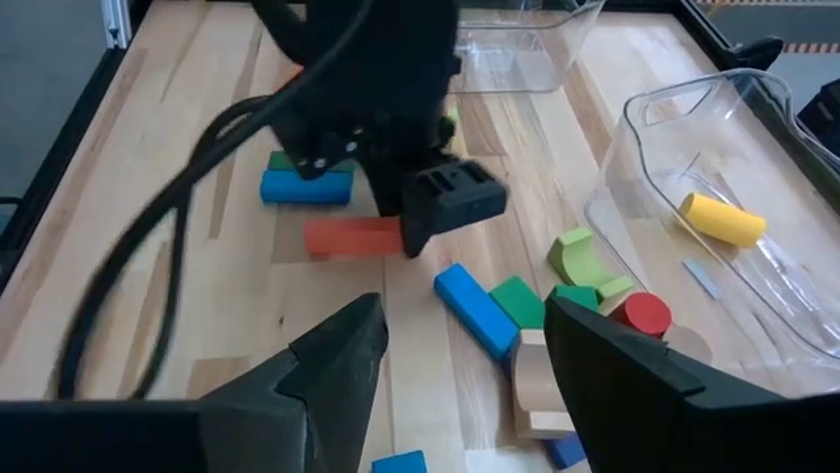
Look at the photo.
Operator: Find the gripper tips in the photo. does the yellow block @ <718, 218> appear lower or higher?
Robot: higher
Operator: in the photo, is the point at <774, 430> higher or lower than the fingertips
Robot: lower
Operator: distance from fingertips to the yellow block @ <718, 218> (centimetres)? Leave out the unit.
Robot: 35.1
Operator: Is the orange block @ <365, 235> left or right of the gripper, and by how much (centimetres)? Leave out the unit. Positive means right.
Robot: -6.0
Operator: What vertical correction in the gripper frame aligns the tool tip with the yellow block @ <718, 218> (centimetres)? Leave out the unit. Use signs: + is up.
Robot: -5.5
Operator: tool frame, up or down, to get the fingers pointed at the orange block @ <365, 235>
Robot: down
